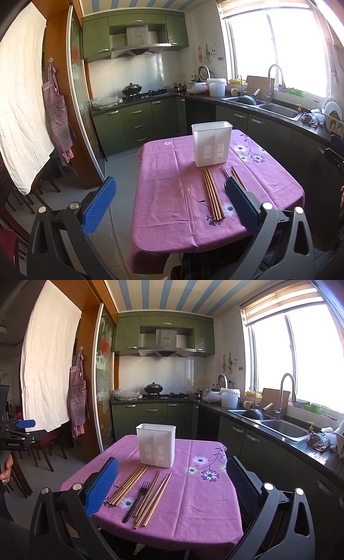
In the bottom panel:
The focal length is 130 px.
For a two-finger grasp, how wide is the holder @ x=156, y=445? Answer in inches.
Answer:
Approx. 5.6 inches.
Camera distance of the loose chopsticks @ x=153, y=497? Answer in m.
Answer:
Approx. 0.345 meters.
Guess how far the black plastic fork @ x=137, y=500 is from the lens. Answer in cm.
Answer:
Approx. 33.1 centimeters.
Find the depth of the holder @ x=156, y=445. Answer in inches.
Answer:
Approx. 18.9 inches.
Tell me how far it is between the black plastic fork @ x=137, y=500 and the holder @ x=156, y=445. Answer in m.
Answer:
Approx. 0.211 meters.
